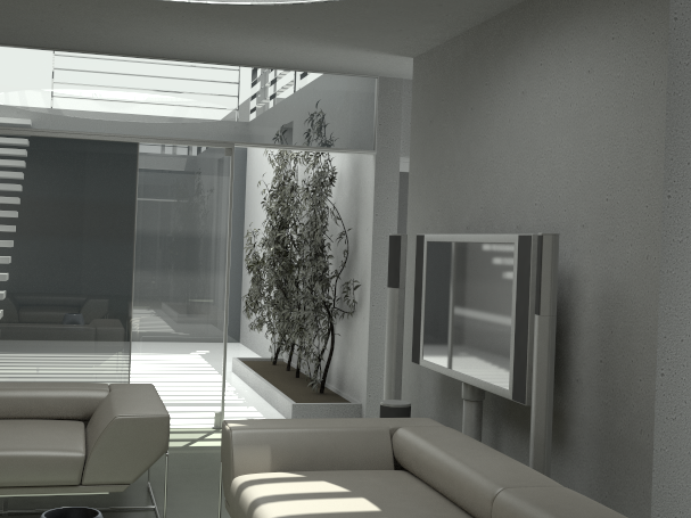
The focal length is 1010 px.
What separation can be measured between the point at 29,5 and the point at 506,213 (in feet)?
9.77

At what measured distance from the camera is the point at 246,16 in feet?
19.3

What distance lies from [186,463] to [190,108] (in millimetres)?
2642

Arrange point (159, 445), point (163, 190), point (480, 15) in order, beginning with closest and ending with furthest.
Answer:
point (159, 445) < point (480, 15) < point (163, 190)

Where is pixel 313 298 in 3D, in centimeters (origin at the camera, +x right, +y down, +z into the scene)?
(-26, 32, 826)

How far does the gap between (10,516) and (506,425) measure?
2530mm

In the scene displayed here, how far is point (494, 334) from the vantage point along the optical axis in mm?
4929

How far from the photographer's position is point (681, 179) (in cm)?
397

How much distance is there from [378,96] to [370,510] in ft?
15.2

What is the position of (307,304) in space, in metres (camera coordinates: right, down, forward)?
(-0.31, 0.37, 8.26)

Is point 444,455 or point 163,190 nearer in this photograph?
point 444,455

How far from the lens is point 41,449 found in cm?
458

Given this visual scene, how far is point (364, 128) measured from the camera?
7.76 m

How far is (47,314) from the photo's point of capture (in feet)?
23.4

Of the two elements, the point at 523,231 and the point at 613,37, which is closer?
the point at 613,37

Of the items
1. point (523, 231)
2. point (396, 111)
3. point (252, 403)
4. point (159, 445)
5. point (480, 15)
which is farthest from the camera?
point (252, 403)

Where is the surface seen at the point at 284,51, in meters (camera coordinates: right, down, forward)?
(-0.42, -1.43, 6.93)

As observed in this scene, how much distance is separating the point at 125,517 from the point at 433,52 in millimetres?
3479

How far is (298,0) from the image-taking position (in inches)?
215

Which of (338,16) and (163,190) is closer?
(338,16)

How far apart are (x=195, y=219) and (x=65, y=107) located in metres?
1.21

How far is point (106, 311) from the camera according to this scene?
23.8 ft

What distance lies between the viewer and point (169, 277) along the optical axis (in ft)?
24.1
